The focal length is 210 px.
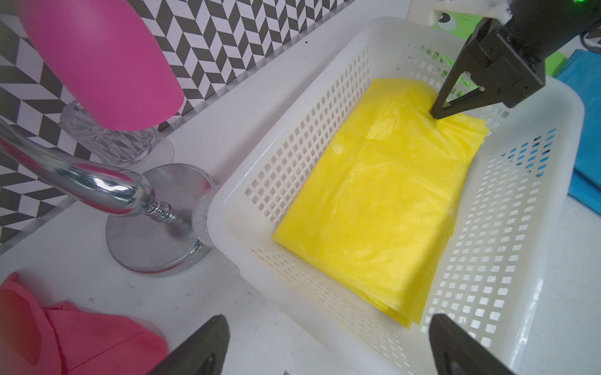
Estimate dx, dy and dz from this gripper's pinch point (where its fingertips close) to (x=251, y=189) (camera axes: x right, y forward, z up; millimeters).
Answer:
(-58, 116, 53)

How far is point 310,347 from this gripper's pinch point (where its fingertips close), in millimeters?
180

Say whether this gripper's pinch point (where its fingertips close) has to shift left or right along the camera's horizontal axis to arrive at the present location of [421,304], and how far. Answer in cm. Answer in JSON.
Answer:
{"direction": "right", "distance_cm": 11.7}

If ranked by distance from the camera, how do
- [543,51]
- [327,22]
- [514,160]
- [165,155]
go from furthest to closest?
[327,22]
[165,155]
[514,160]
[543,51]

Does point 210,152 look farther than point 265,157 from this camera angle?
Yes

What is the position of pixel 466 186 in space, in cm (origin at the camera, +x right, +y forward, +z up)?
(21.2, 28.3, 0.8)

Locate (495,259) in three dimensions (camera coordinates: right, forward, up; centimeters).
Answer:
(17.2, 19.3, -5.7)

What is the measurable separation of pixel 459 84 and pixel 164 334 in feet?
1.517

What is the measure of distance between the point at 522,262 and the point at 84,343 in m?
0.440

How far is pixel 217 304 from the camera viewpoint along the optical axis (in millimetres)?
255

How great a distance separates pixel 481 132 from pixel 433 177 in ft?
0.312

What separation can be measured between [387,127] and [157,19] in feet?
1.125

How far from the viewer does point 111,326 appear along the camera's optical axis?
0.791 feet

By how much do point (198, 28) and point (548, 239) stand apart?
47.6 cm

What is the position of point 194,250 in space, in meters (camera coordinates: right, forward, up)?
(-0.142, 0.260, -0.067)

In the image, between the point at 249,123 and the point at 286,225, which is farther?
the point at 249,123

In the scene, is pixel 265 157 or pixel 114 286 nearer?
pixel 265 157

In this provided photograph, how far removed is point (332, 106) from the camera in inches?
10.92

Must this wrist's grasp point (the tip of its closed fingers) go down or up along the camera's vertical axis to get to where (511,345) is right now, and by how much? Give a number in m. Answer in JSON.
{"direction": "down", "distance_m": 0.049}

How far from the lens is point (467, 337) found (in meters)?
0.074

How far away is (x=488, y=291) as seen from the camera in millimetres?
182

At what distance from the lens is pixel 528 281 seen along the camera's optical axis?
0.159 meters

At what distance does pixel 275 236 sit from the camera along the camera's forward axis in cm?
26.0

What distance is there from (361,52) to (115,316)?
0.442 m

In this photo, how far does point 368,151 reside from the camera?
11.45 inches

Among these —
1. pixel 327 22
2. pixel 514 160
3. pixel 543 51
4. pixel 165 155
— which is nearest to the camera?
pixel 543 51

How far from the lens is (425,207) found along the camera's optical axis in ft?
0.854
